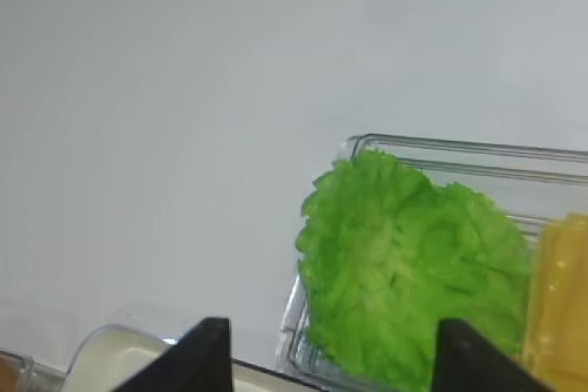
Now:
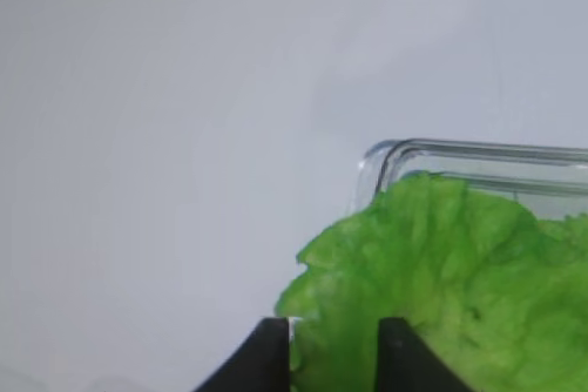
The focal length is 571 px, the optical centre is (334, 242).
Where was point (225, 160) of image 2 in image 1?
[230, 156]
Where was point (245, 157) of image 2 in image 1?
[246, 155]
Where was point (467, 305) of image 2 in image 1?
[395, 225]
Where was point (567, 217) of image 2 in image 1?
[447, 184]
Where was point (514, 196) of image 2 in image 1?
[422, 170]
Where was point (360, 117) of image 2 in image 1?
[329, 133]
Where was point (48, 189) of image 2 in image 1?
[76, 173]
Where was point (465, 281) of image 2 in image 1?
[394, 211]
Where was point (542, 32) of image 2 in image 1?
[442, 90]
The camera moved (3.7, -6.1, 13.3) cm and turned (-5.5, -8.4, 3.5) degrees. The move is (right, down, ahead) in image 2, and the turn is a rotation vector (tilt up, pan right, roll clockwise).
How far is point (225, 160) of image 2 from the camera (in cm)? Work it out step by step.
In image 1: (230, 156)
Lens distortion: small
Without the rotation = (230, 156) rotated by (5.5, 8.4, -3.5) degrees = (307, 105)
Shift in x = 307 - 225 = 82 px
Pixels from centre = 307 - 334 = -27 px
Depth = (focal length × move right - pixels from centre × move ahead) / shift = (571 × 3.7 - (-27) × 13.3) / 82 = (2112.7 - (-359.1)) / 82 = 2471.8 / 82 = 30.1 cm
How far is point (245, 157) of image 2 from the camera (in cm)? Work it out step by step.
In image 1: (246, 155)
Lens distortion: small
Without the rotation = (246, 155) rotated by (5.5, 8.4, -3.5) degrees = (323, 102)
Shift in x = 323 - 245 = 78 px
Pixels from centre = 323 - 334 = -11 px
Depth = (focal length × move right - pixels from centre × move ahead) / shift = (571 × 3.7 - (-11) × 13.3) / 78 = (2112.7 - (-146.3)) / 78 = 2259 / 78 = 29.0 cm
